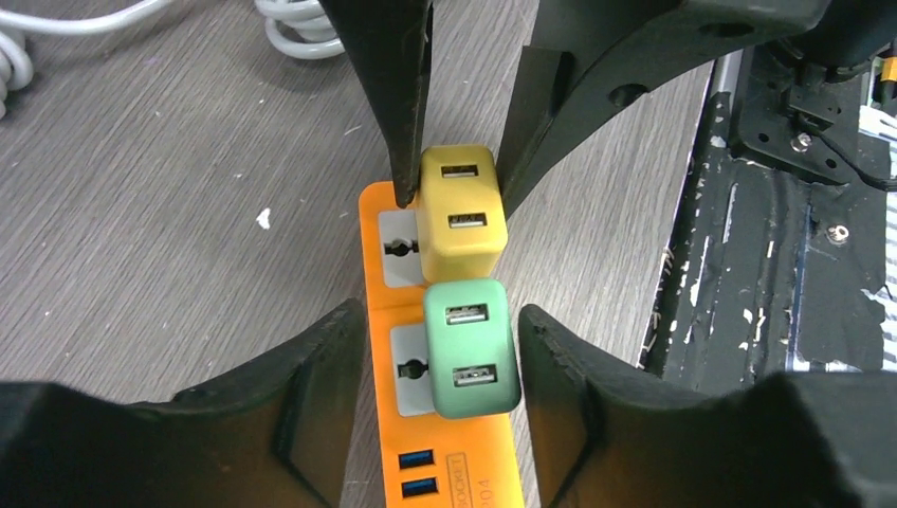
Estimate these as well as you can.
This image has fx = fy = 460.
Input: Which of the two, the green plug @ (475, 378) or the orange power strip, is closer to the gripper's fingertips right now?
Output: green plug
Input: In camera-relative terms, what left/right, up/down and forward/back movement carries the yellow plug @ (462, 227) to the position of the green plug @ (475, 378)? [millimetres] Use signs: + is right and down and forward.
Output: [+3, +44, -17]
